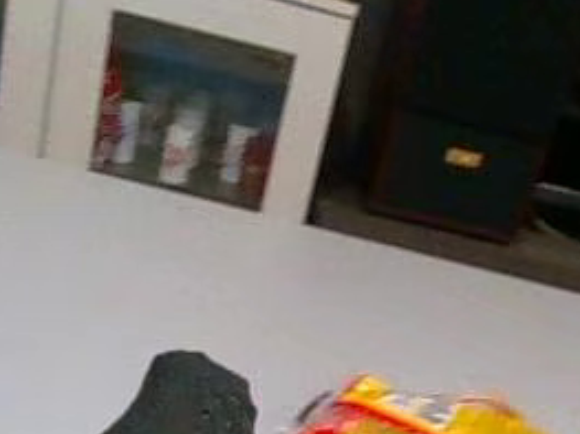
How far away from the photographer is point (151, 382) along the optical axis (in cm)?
9.3

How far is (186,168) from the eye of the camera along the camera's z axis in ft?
4.147

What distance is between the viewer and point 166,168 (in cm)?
126.1

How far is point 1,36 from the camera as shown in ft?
3.897

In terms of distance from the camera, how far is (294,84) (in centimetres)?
119.1

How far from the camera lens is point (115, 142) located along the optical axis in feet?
4.100

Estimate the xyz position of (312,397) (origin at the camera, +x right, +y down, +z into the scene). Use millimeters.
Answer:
(12, 95, 465)

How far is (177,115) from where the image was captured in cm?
124.6

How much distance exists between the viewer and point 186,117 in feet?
4.097

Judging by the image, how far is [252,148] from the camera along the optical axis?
1253mm
